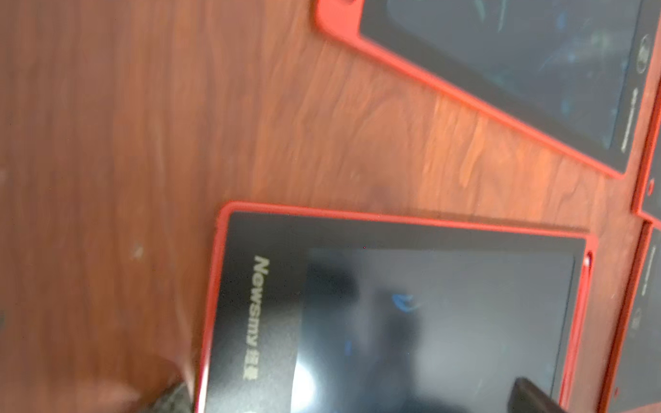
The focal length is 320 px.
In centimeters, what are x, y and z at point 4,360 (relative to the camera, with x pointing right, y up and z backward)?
(-7.5, -3.3, -8.0)

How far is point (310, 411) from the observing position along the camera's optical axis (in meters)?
0.11

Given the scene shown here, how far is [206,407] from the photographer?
0.10m

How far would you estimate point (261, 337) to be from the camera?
0.10 meters

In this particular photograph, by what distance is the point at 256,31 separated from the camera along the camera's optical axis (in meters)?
0.09

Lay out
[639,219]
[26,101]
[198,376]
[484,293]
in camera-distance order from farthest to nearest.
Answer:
[639,219] > [484,293] > [198,376] > [26,101]

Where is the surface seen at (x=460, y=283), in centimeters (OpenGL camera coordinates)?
(5.8, -3.2, -14.0)

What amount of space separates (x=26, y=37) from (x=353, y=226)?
0.300ft

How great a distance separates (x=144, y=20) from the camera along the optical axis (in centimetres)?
8.2

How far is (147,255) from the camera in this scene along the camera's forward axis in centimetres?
8.9

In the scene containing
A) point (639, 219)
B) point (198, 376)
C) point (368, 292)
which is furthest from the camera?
point (639, 219)

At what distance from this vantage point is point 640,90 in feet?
0.61

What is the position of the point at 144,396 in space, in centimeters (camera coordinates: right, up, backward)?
(-5.1, -4.9, -9.3)

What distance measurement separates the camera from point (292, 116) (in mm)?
100

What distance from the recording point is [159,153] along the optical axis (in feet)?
0.28

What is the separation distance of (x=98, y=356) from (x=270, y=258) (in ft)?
0.16

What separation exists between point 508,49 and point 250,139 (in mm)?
114

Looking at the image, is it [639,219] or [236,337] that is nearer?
[236,337]

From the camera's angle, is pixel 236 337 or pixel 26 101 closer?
pixel 26 101

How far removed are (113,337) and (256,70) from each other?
77 millimetres

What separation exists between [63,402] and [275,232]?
6.5 cm

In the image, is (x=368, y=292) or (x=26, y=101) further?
(x=368, y=292)

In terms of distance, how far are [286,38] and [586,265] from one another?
20.9 centimetres
